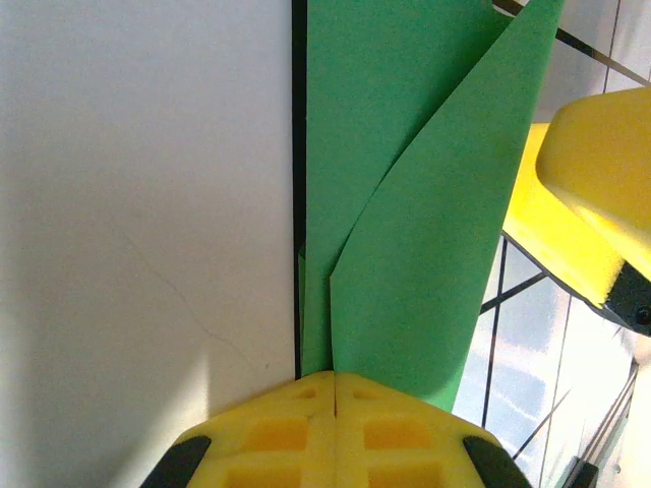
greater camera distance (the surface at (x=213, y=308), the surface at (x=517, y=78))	The surface at (x=517, y=78)
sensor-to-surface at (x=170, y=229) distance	6.3 cm
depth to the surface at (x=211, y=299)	7.0 cm
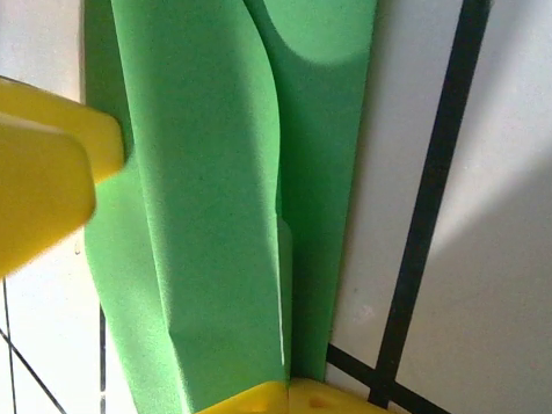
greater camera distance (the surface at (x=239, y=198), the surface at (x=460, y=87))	The surface at (x=239, y=198)
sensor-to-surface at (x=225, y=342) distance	9.8 cm
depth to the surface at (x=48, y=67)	15.4 cm
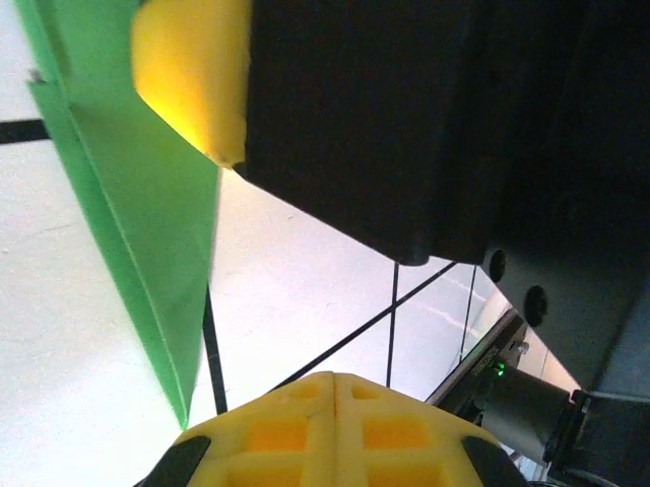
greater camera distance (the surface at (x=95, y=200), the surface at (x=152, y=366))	The surface at (x=152, y=366)
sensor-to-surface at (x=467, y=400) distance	32.0 cm
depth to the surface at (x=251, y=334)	13.3 cm
